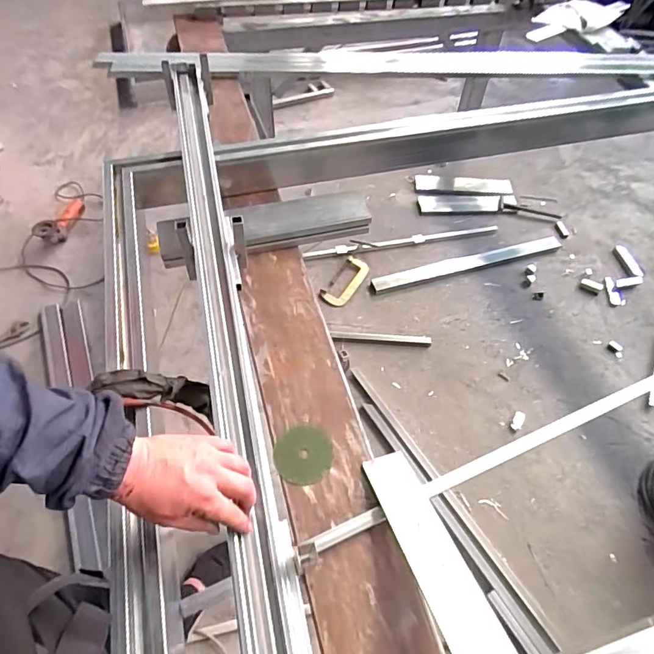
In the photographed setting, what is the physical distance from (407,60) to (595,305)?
3.643 feet

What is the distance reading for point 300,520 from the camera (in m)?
0.682

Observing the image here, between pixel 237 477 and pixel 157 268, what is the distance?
1443 millimetres

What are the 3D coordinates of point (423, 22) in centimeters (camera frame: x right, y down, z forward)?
(38.5, -121.5, 185.6)

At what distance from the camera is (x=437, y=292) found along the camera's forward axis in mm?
1769

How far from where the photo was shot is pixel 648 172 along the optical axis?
2233 mm

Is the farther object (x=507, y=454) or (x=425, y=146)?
(x=425, y=146)

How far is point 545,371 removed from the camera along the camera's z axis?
158.5 centimetres

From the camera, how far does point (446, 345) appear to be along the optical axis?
165.4 centimetres

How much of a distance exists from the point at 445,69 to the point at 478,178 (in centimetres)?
74.7

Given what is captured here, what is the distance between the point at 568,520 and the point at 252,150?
4.242 feet

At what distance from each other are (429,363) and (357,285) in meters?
0.403

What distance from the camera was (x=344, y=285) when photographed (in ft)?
5.828

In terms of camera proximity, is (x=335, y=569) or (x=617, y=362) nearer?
(x=335, y=569)

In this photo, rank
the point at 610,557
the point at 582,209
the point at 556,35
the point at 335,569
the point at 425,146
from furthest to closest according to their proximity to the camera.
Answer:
the point at 582,209
the point at 556,35
the point at 610,557
the point at 425,146
the point at 335,569

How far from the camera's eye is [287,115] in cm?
234.7

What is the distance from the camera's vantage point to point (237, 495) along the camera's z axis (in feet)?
1.624

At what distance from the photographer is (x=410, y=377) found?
5.202ft

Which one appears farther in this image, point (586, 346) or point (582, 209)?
point (582, 209)

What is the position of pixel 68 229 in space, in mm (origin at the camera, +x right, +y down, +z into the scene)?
(-1022, -385, 1843)

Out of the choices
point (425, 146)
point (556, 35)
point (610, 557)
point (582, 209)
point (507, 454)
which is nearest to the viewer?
point (507, 454)

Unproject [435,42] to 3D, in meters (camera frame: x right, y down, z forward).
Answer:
(0.472, -1.233, 2.018)

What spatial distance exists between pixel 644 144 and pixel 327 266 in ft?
5.941
